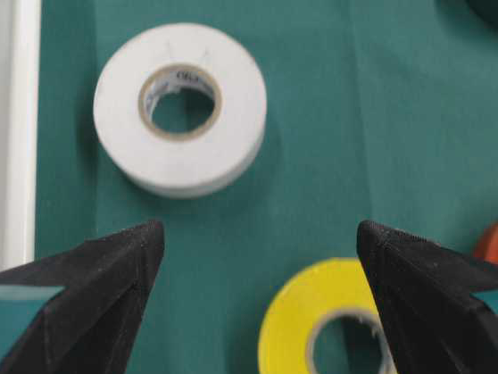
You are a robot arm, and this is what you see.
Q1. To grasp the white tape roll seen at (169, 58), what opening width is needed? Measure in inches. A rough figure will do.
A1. 3 inches

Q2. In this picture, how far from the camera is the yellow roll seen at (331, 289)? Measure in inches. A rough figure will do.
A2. 9 inches

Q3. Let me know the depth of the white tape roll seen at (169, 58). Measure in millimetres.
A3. 253 millimetres

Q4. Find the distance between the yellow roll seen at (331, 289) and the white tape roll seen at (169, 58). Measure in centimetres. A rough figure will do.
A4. 12 centimetres

